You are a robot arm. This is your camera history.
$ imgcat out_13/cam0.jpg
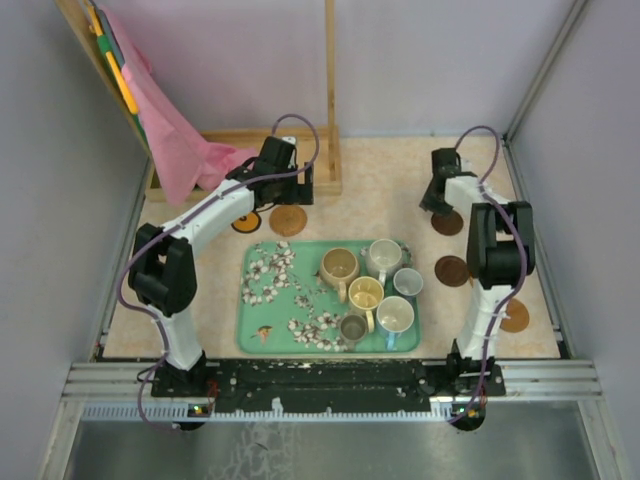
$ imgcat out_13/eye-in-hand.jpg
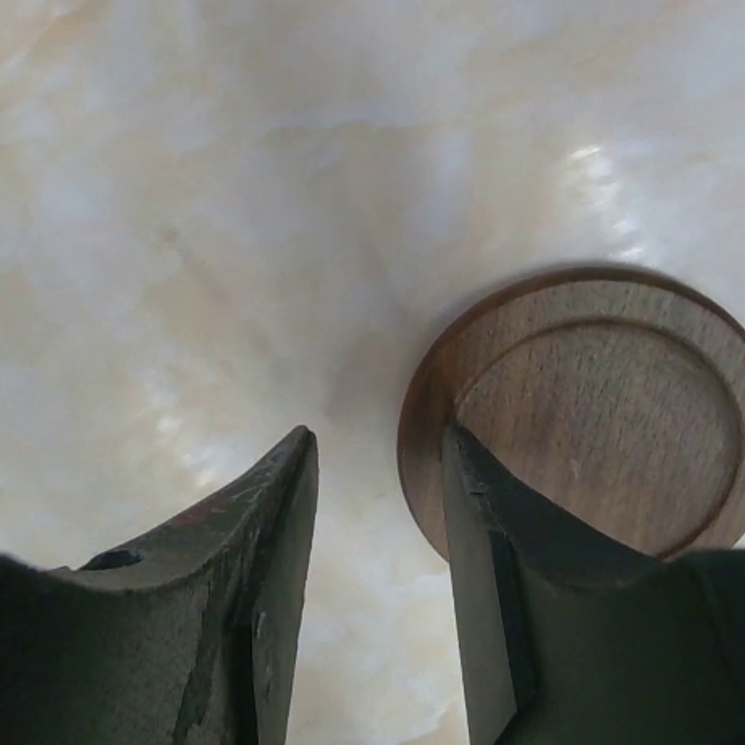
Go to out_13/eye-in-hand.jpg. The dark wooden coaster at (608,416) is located 54 mm from the end effector's fingertips.
